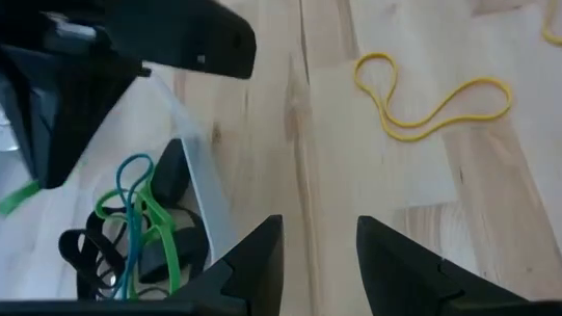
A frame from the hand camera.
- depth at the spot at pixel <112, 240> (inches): 11
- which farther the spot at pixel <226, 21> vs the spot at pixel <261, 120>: spot at pixel <261, 120>
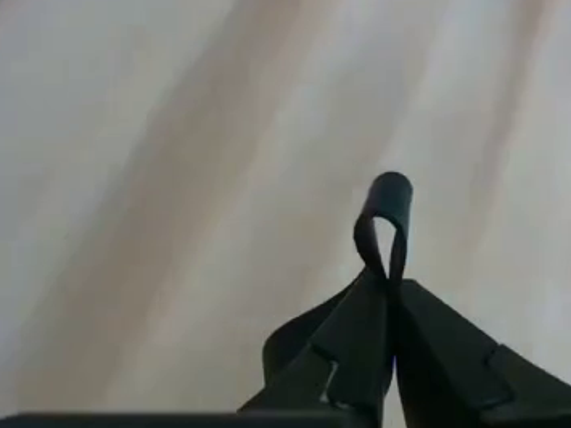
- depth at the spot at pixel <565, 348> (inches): 7
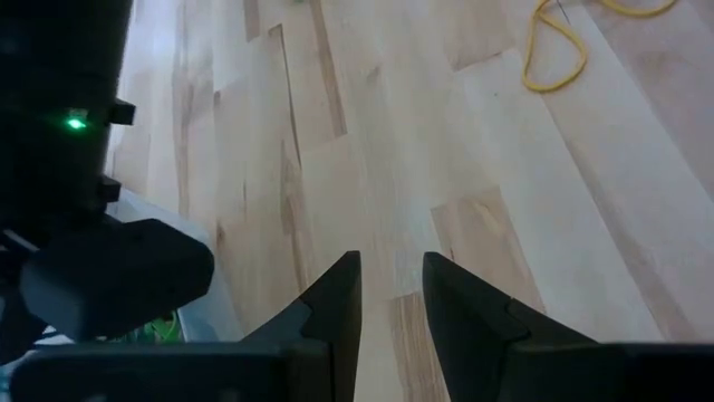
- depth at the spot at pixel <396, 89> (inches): 11
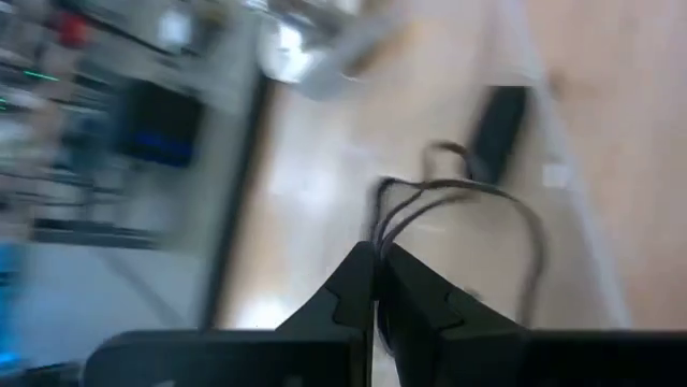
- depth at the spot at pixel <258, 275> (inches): 13
